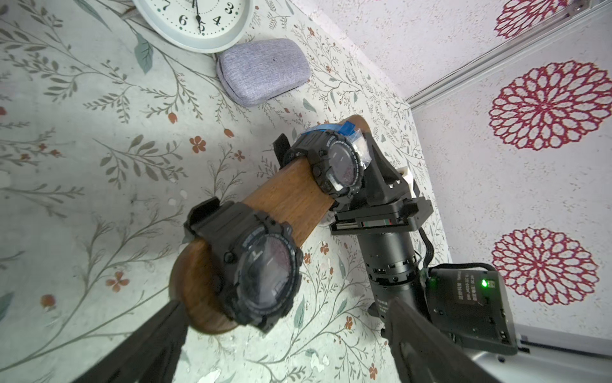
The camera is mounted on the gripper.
need to line the fingers up with the chunky black watch @ (261,265), which way, left or right? Return JSON.

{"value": "left"}

Forward distance along the approach axis, fingertips to the chunky black watch @ (261,265)? I need it in cm. Return JSON.

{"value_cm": 1.5}

